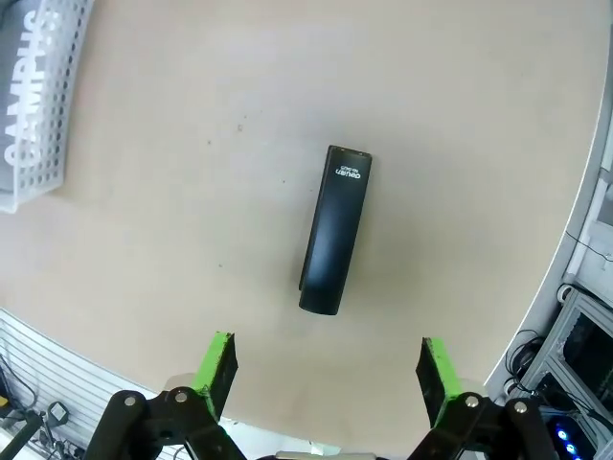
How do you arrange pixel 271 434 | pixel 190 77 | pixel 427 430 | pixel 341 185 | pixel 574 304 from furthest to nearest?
pixel 574 304 → pixel 271 434 → pixel 427 430 → pixel 190 77 → pixel 341 185

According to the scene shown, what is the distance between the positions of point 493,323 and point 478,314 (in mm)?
22

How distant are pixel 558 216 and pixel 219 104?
1.009 feet

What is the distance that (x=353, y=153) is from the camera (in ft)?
0.729

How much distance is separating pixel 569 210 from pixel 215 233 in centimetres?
31.8

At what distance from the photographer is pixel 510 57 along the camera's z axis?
22.2 cm

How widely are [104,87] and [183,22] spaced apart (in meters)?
0.090

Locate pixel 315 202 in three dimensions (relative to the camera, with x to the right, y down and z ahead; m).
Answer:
(0.006, -0.027, 0.266)

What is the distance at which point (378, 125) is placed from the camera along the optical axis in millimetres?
247

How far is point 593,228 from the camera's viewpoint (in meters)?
1.100

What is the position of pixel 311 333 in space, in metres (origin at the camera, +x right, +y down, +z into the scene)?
(0.004, 0.086, 0.299)

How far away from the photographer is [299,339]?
30.2cm

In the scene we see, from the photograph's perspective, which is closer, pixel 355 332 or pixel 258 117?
pixel 258 117

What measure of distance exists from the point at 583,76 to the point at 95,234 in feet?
1.579

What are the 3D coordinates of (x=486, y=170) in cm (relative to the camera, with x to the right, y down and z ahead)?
(14.4, -5.4, 25.0)

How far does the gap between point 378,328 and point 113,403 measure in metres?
0.246

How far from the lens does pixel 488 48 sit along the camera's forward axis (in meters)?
0.222

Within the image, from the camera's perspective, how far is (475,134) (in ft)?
0.797

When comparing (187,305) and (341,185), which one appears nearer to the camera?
(341,185)

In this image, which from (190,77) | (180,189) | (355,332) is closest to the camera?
(190,77)

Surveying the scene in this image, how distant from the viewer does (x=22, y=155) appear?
210 mm

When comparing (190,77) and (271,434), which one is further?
(271,434)

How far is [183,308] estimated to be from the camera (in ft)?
0.987
